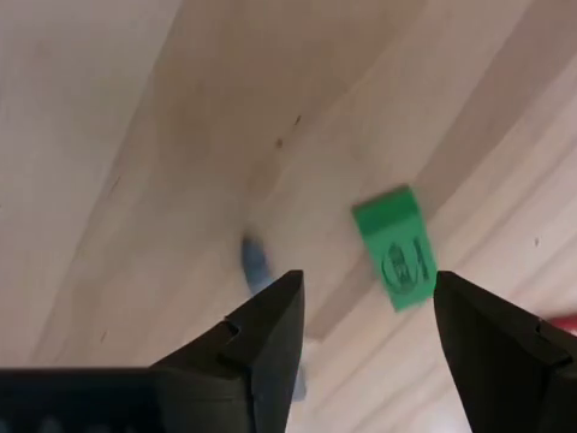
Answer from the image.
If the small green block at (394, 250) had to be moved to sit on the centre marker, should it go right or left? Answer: left
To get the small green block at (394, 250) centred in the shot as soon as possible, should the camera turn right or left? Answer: right
